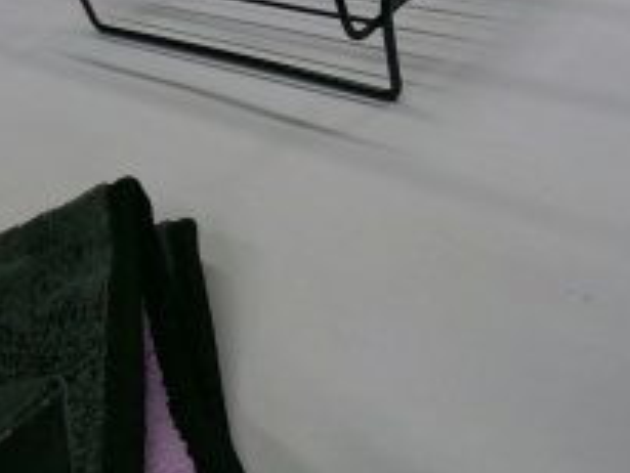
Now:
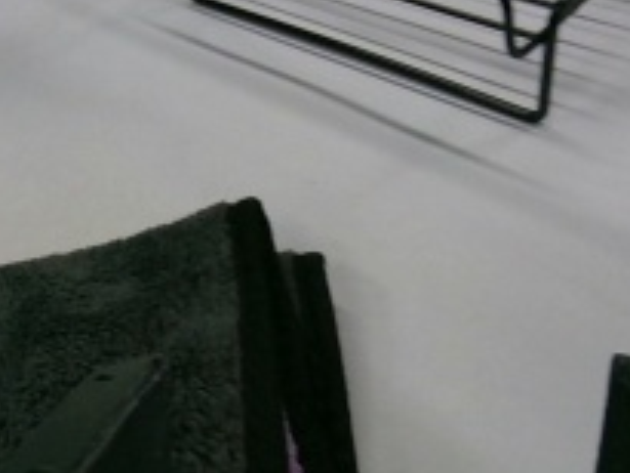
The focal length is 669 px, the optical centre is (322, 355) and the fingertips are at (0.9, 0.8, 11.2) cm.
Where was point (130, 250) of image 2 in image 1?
[25, 233]
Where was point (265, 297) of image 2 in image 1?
[134, 252]
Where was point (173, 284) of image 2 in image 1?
[60, 254]
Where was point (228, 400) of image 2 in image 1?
[95, 333]
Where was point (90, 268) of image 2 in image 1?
out of view
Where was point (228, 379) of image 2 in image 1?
[97, 317]
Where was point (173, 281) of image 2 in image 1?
[60, 252]
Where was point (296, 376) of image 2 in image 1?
[162, 316]
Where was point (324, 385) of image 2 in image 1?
[193, 326]
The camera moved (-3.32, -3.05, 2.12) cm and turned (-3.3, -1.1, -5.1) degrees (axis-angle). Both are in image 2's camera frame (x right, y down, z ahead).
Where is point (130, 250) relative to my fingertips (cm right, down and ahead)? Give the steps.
In image 1: (25, 233)
Lens distortion: small
Without the rotation = (25, 233) rotated by (3.3, 1.1, 5.1) degrees = (50, 168)
Parallax in y = 168 - 250 = -82 px
Pixels from centre = 168 - 355 = -187 px
Depth = (focal length * move down - pixels from centre * move ahead) / parallax = (669 * (-3.05) - (-187) * 2.12) / (-82) = (-2040.45 - (-396.44)) / (-82) = -1644.01 / (-82) = 20.0 cm
Right of the camera = (x - centre x) * depth / focal length = (130 - 322) * 20.0 / 669 = -5.7 cm
Down from the camera = (y - centre y) * depth / focal length = (250 - 355) * 20.0 / 669 = -3.1 cm
From the fingertips = (right, down, depth) - fingertips = (-5.7, -3.1, 20.0) - (0.9, 0.8, 11.2) = (-6.6, -3.9, 8.8) cm
Between the fingers? no
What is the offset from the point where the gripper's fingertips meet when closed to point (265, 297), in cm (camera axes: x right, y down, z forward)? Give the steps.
In image 1: (134, 252)
Lens distortion: small
Without the rotation = (134, 252) rotated by (3.3, 1.1, 5.1) degrees = (157, 197)
Parallax in x = 157 - 265 = -108 px
Pixels from centre = 157 - 322 = -165 px
Depth = (focal length * move right - pixels from centre * move ahead) / parallax = (669 * (-3.32) - (-165) * 2.12) / (-108) = (-2221.08 - (-349.8)) / (-108) = -1871.28 / (-108) = 17.3 cm
Right of the camera = (x - centre x) * depth / focal length = (265 - 322) * 17.3 / 669 = -1.5 cm
Down from the camera = (y - centre y) * depth / focal length = (297 - 355) * 17.3 / 669 = -1.5 cm
From the fingertips = (right, down, depth) - fingertips = (-1.5, -1.5, 17.3) - (0.9, 0.8, 11.2) = (-2.4, -2.3, 6.1) cm
Between the fingers? no
